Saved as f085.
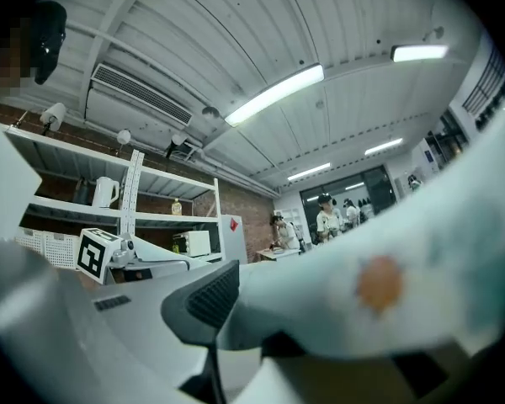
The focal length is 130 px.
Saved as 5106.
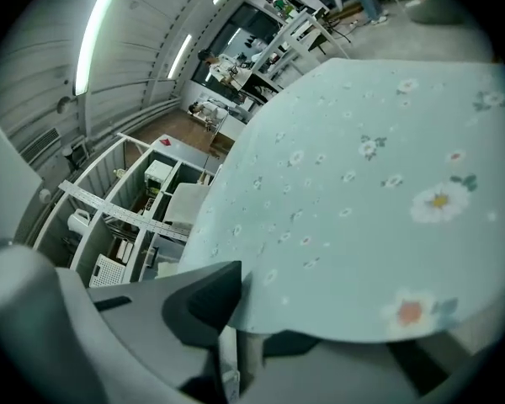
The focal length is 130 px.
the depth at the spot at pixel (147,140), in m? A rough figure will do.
2.1
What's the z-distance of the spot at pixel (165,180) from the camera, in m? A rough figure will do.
1.3
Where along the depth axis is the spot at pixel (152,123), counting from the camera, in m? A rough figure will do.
2.5
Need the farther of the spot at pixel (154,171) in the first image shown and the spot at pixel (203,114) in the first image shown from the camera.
spot at pixel (203,114) in the first image shown
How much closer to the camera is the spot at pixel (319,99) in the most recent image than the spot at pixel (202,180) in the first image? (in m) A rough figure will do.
2.2
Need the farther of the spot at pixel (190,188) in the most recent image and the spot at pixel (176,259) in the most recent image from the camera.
spot at pixel (190,188) in the most recent image
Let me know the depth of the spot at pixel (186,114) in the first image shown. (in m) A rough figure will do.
1.3
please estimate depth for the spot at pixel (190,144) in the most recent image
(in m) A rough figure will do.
2.9
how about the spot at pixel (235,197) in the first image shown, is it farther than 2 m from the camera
Yes
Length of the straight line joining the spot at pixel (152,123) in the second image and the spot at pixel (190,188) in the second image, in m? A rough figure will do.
3.1
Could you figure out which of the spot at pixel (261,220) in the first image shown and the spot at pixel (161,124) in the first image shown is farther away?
spot at pixel (261,220) in the first image shown
